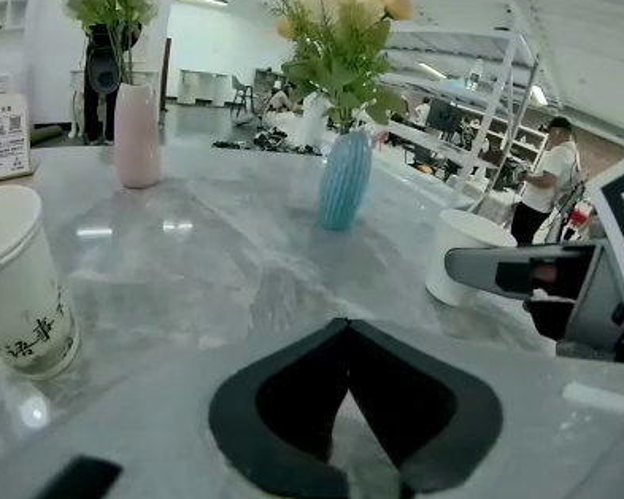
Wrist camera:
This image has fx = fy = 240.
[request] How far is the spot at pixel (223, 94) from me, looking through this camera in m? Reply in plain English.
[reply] Measured from the camera, the spot at pixel (223, 94) is 4.25 m away.
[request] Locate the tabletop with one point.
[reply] (215, 261)
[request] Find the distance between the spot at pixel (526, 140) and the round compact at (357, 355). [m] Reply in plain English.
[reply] This image doesn't seem to have a round compact in it.
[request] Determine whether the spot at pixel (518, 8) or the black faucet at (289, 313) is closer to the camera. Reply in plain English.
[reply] I can't find the black faucet in this picture.
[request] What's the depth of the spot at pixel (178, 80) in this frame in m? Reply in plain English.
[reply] From where the picture was taken, the spot at pixel (178, 80) is about 3.65 m away.
